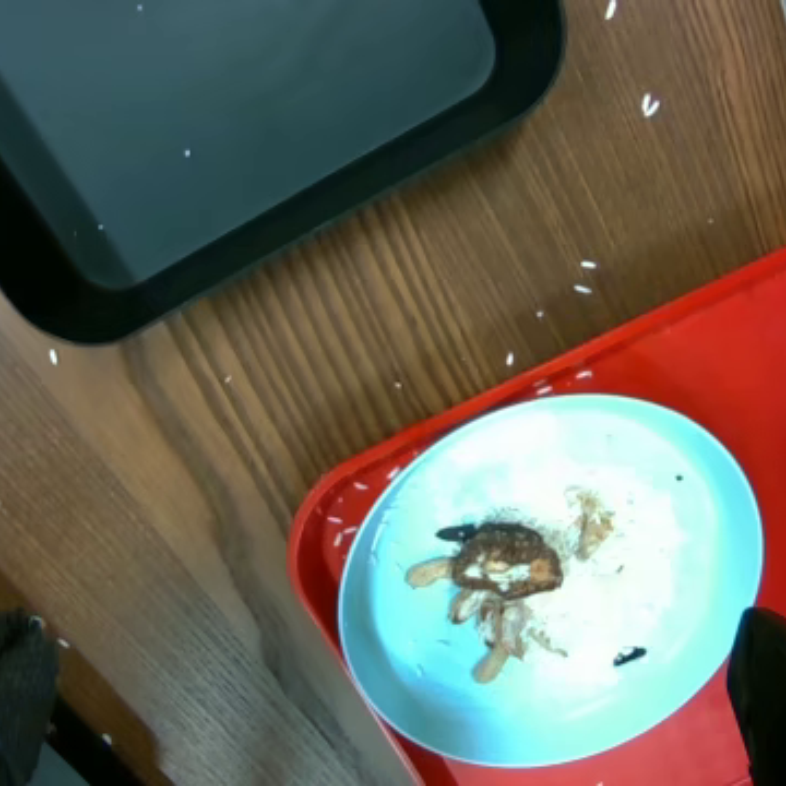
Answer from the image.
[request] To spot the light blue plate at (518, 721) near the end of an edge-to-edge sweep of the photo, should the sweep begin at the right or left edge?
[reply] Left
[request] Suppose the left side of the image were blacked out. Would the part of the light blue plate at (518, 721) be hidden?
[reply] No
